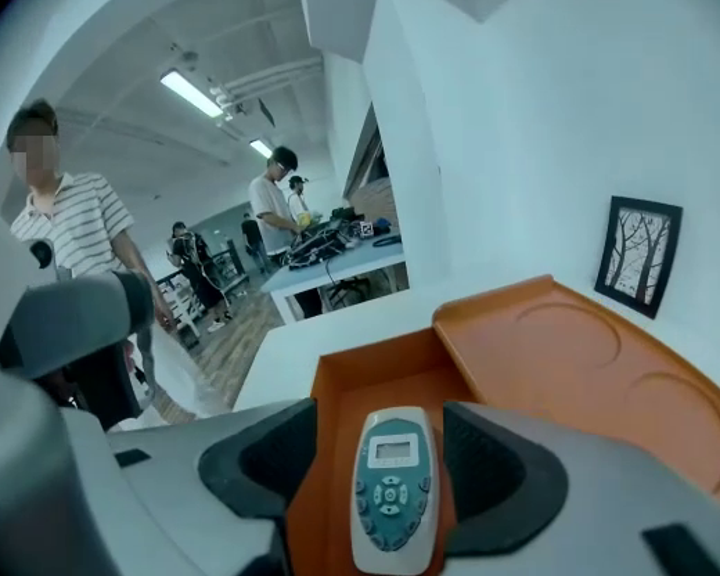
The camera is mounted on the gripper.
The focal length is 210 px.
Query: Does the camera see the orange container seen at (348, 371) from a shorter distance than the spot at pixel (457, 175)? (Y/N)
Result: Y
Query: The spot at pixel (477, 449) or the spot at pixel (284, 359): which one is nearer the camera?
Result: the spot at pixel (477, 449)
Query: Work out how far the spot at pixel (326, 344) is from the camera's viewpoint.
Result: 32.8 cm
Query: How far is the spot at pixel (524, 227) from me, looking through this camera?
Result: 33.2 cm
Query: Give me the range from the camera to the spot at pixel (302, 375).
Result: 27.0 cm
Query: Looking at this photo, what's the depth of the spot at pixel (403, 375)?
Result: 20.9 cm
